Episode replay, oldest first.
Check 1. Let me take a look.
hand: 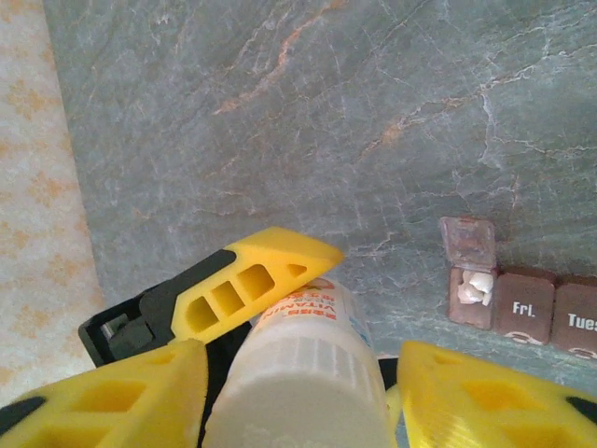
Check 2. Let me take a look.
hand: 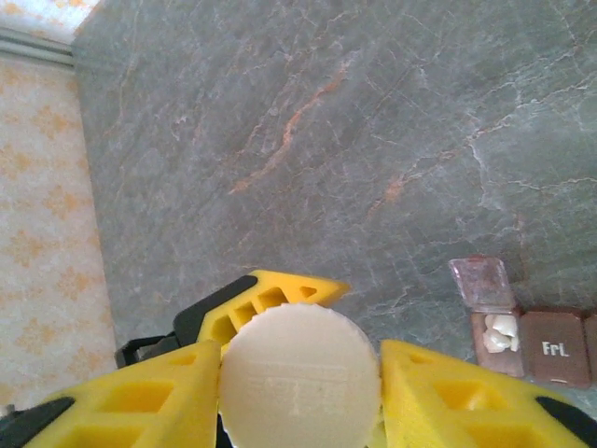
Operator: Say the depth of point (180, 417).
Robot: 63 mm
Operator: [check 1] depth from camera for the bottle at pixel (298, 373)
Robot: 75 mm
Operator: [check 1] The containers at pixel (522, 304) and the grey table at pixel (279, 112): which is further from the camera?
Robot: The grey table
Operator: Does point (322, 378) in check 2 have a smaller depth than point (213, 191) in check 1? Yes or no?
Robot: Yes
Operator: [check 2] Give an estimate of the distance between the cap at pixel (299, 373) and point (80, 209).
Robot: 693 mm
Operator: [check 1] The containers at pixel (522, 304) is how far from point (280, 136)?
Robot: 216 mm
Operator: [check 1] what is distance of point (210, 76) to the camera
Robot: 349 mm
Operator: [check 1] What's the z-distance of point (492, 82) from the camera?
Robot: 209 mm
